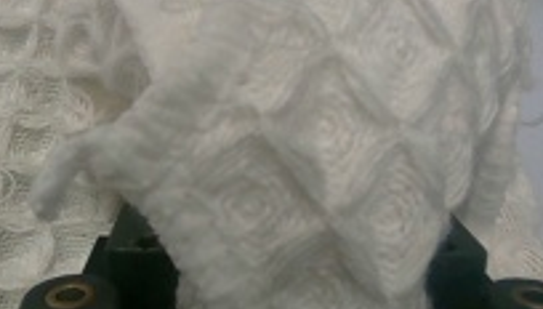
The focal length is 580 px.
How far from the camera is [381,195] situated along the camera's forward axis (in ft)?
0.25

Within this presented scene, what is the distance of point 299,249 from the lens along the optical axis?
0.232 ft

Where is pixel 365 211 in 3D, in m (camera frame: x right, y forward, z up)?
(0.012, 0.073, -0.007)

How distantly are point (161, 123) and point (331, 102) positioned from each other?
22 millimetres

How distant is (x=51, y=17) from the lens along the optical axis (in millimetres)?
124

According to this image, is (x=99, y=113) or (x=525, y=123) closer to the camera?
(x=99, y=113)

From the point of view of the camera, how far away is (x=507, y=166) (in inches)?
4.19

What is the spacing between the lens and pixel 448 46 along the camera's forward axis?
8.6 centimetres

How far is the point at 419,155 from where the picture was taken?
7.8 cm

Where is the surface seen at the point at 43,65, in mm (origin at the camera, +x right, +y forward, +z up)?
(-47, 118, 18)

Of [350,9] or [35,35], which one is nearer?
[350,9]

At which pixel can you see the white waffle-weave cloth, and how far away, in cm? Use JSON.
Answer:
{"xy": [310, 163], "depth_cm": 7.2}

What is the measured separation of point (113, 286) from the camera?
7.5 cm

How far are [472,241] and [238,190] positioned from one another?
0.116ft

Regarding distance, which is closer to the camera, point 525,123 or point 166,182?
point 166,182

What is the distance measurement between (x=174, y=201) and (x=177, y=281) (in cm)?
1.5

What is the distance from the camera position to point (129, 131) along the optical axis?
0.233 ft
